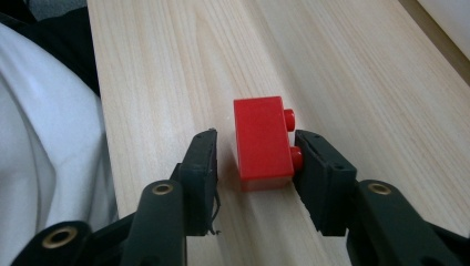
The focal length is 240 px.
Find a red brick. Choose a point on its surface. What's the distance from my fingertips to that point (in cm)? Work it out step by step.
Where the fingertips would meet: pixel (253, 151), depth ~ 11.2 cm
Red brick: pixel (264, 143), depth ~ 8.4 cm
Forward = object depth - fingertip depth = 8.4 - 11.2 = -2.8 cm
Right of the fingertips ~ 0.2 cm
Down from the fingertips ~ -0.5 cm
Distance = sqrt(forward**2 + right**2 + down**2) = sqrt((-2.8)**2 + 0.2**2 + (-0.5)**2) = 2.9 cm
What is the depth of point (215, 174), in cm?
9.0
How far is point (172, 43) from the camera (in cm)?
14.7
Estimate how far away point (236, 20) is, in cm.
15.2
